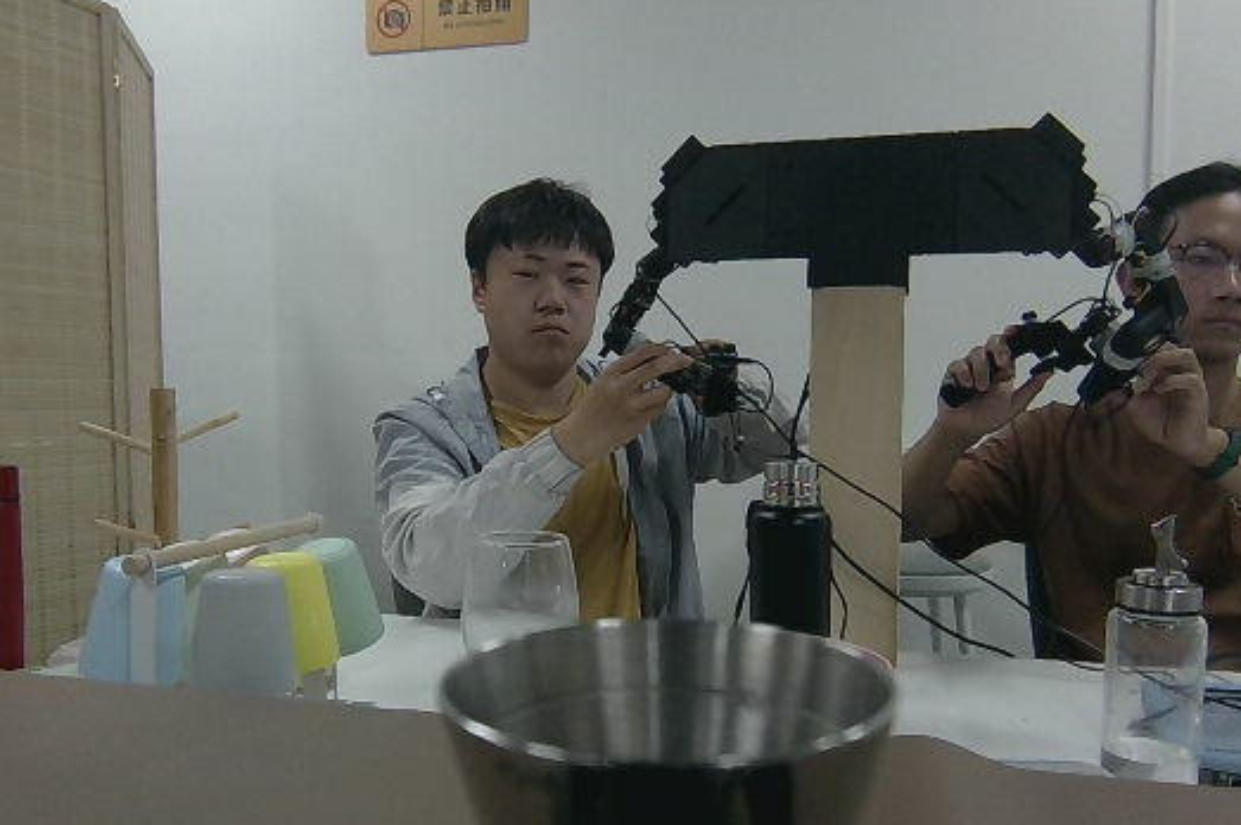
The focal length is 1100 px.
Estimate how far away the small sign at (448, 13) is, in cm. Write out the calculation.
True size ≈ 38.6 cm
Edges: (369, 20), (528, 8)
Apparent size = sqrt((528 - 369)^2 + (20 - 8)^2) = 159 px
Depth = focal length * true size / apparent size = 1100 * 38.6 / 159 = 267.0 cm
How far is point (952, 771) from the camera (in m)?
0.531
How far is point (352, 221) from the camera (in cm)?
265.8
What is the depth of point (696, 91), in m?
2.440
